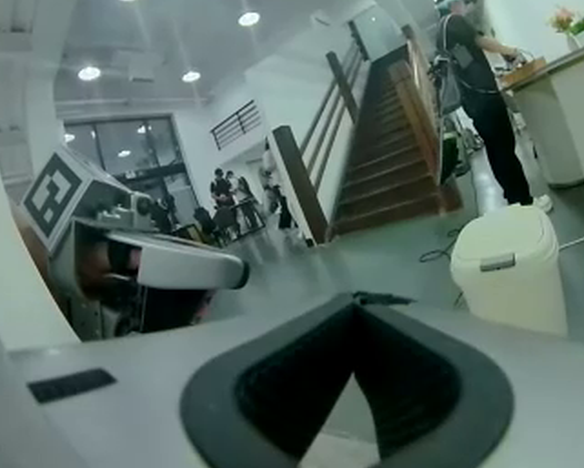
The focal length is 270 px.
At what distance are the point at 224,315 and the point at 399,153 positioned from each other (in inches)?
103.10

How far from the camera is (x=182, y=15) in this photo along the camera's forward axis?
4.657 m

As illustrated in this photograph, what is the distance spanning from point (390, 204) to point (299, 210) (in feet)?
3.293

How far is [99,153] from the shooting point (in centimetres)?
728.5

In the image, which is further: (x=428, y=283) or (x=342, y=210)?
(x=342, y=210)

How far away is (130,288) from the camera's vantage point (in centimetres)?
24.5

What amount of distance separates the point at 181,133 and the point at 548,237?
9398 mm

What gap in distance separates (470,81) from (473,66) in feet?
0.332

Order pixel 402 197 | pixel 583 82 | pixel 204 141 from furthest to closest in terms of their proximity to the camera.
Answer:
pixel 204 141 → pixel 402 197 → pixel 583 82

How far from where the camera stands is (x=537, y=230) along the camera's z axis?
43.6 cm

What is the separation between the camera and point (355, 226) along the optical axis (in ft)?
9.613

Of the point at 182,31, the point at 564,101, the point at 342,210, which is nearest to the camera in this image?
the point at 564,101

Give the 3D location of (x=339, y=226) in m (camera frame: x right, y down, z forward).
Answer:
(0.520, -0.071, 3.063)

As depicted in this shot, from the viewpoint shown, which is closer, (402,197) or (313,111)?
(402,197)

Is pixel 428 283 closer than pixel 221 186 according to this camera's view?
Yes

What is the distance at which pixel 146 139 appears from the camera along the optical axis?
8.137 meters

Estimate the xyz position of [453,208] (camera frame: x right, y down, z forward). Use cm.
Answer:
(135.0, -15.9, 205.6)

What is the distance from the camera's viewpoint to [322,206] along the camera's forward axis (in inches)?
123.46

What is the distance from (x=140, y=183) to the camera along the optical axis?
8.069 m

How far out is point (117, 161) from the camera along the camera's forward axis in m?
7.675

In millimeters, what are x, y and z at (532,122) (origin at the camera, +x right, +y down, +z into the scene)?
(1595, -656, 1278)

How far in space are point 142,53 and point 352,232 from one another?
664.9 centimetres

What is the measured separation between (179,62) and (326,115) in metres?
5.198
